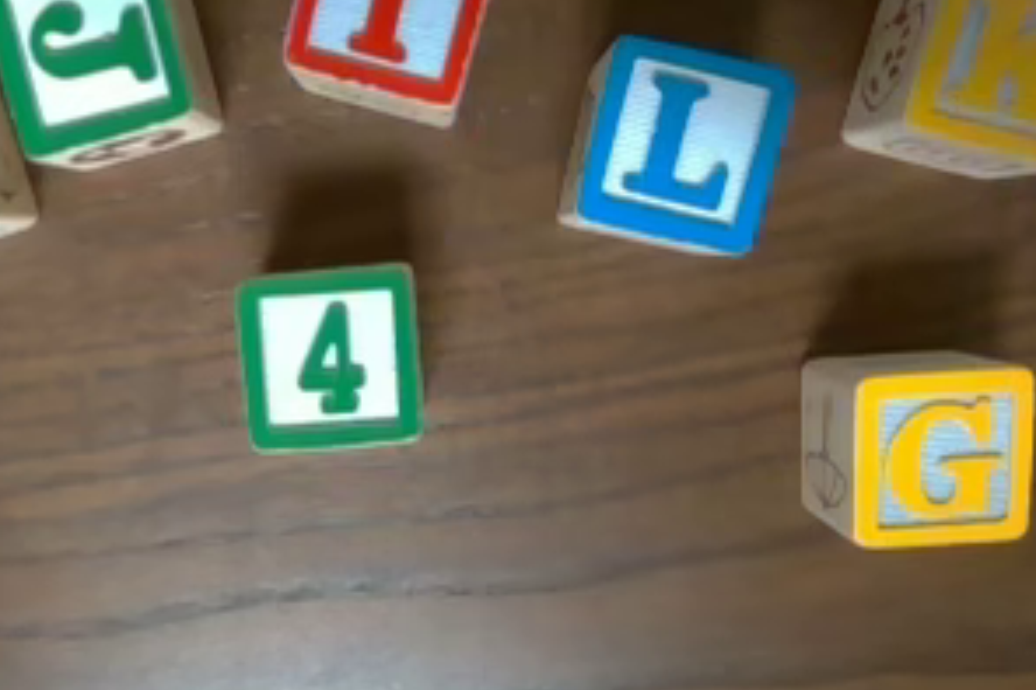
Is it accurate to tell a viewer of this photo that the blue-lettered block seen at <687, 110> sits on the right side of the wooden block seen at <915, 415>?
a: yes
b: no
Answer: b
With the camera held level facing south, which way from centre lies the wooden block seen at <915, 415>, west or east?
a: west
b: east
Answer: a
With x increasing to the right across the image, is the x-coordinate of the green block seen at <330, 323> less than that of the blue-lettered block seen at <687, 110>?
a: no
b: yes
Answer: b
